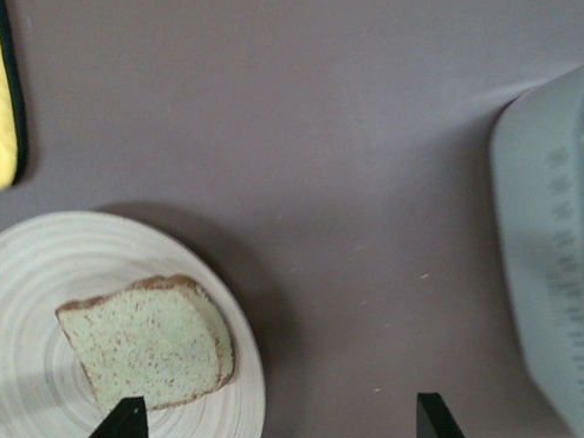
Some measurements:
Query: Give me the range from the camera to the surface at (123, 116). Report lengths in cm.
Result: Somewhere near 40.6 centimetres.
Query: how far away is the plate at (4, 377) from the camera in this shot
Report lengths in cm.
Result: It's roughly 42.2 centimetres from the lens.
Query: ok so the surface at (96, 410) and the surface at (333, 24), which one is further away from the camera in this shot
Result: The surface at (96, 410).
